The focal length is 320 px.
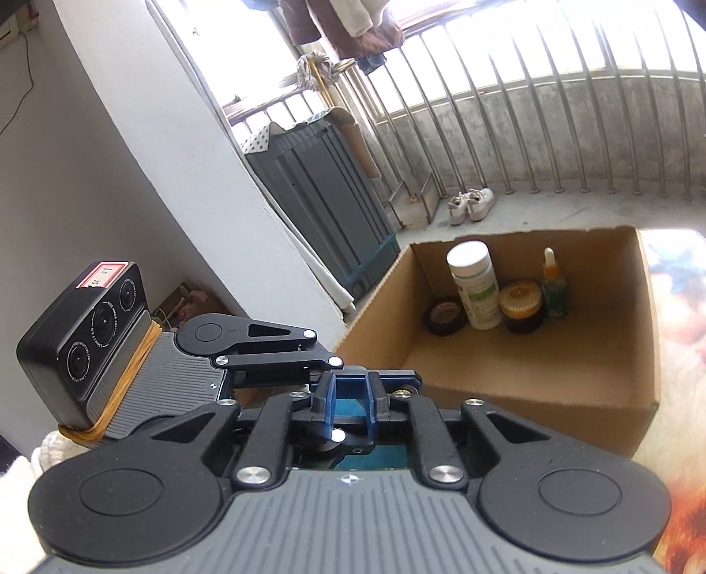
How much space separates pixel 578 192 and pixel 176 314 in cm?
199.5

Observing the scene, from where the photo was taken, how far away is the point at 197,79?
0.77 m

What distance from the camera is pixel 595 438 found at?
18.1 cm

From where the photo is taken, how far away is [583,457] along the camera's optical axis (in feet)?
0.16

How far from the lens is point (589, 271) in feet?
1.01

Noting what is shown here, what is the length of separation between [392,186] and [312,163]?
3.201 feet

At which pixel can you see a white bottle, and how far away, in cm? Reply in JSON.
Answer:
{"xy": [475, 287], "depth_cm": 36.8}

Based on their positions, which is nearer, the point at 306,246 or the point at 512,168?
the point at 306,246

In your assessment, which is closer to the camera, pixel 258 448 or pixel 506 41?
pixel 258 448

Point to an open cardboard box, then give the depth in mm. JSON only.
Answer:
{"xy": [521, 238], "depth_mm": 344}

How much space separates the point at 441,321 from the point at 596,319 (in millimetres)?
216

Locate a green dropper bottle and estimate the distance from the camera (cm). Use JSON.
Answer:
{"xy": [554, 287], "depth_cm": 32.7}

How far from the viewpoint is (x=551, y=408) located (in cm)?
18.6

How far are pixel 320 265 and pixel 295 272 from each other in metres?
0.14

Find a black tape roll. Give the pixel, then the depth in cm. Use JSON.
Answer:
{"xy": [446, 316], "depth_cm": 44.5}

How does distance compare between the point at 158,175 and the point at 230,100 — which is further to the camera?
the point at 230,100

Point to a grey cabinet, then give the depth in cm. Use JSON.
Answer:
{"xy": [318, 199], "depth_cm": 124.2}

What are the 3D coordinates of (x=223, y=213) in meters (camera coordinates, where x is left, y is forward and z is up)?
(0.394, 0.922, 0.261)

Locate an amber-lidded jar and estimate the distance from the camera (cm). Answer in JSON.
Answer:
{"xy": [521, 305], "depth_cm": 35.3}

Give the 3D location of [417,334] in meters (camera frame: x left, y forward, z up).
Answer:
(-0.095, 0.459, -0.050)

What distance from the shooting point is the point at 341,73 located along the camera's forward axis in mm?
1659

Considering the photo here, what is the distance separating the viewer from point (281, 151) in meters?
1.09

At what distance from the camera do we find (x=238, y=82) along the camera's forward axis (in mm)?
1504
